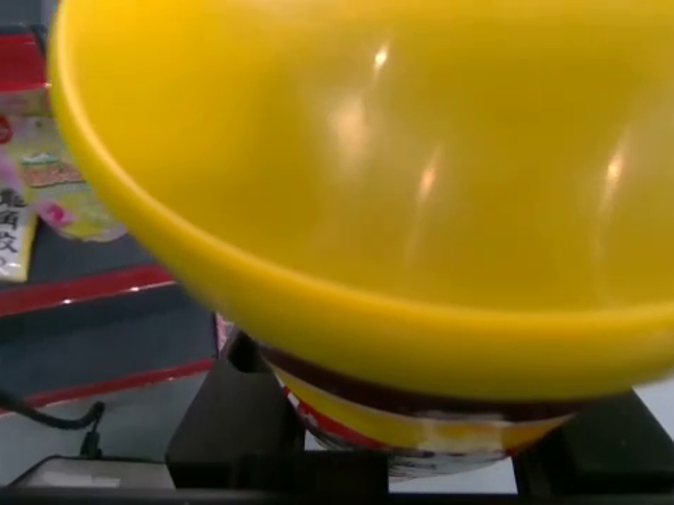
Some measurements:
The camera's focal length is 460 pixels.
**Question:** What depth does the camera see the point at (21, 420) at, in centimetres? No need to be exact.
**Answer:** 107 cm

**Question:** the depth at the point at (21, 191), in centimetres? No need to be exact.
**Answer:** 65 cm

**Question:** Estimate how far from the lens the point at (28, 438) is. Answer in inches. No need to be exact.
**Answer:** 42 in

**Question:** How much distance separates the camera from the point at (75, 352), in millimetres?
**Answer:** 1052 mm

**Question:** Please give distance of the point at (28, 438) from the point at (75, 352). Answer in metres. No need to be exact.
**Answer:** 0.22 m

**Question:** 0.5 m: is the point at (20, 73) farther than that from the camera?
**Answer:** nope

